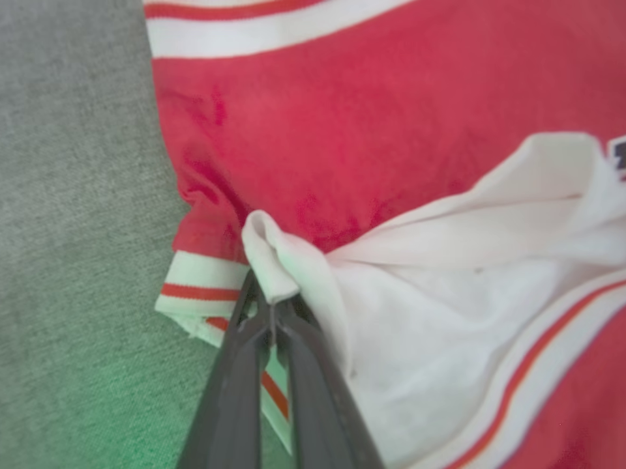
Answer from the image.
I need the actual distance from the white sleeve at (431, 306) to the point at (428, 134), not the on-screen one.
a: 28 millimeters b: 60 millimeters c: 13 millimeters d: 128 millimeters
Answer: b: 60 millimeters
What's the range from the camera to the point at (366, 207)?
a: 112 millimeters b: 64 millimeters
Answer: a: 112 millimeters
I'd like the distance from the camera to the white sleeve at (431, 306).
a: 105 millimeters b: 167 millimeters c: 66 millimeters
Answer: a: 105 millimeters
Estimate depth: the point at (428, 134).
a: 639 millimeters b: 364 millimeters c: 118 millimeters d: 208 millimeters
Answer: c: 118 millimeters
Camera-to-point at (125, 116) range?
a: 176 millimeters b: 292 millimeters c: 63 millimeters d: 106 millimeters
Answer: d: 106 millimeters
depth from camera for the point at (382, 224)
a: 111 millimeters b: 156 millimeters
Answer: a: 111 millimeters
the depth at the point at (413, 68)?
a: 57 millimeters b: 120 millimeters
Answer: b: 120 millimeters
